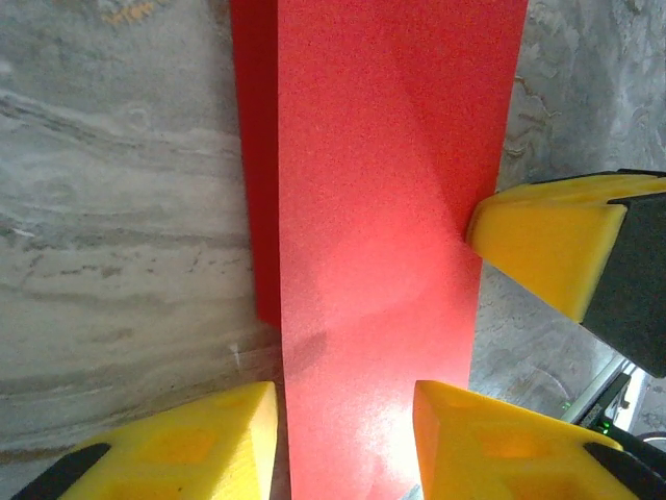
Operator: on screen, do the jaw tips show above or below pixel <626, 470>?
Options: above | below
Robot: above
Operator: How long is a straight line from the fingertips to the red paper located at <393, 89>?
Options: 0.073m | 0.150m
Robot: 0.073m
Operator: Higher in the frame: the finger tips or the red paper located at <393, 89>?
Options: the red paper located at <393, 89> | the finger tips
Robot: the red paper located at <393, 89>
